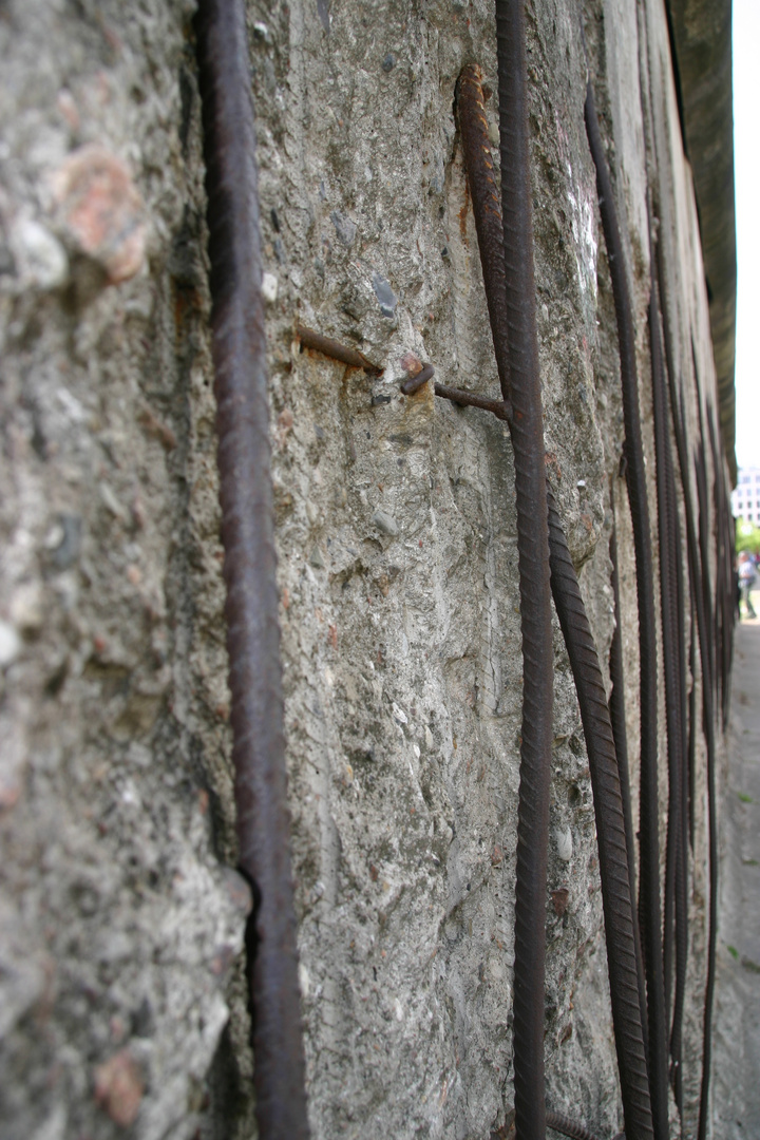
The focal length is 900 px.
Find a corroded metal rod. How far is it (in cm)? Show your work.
Pixel: (335, 350)
Opposite edges: (296, 329), (382, 373)
Size in pixels = sqrt((382 - 296)^2 + (373 - 329)^2) = 97 px
Real size: about 3.2 cm
Distance from the camera = focal length * real size / size in pixels = 900 * 3.2 / 97 = 29.7 cm
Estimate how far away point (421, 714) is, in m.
0.32
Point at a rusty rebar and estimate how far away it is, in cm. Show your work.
Pixel: (528, 567)
Opposite edges: (512, 0), (535, 1134)
Size in pixels = sqrt((535 - 512)^2 + (1134 - 0)^2) = 1134 px
Real size: about 41.1 cm
Distance from the camera = focal length * real size / size in pixels = 900 * 41.1 / 1134 = 32.6 cm
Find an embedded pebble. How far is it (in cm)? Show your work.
Pixel: (101, 211)
Opposite edges: (79, 148), (128, 279)
Size in pixels = sqrt((128 - 79)^2 + (279 - 148)^2) = 140 px
Real size: about 2.8 cm
Distance from the camera = focal length * real size / size in pixels = 900 * 2.8 / 140 = 18.0 cm
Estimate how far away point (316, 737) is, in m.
0.28
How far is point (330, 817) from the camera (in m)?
0.28
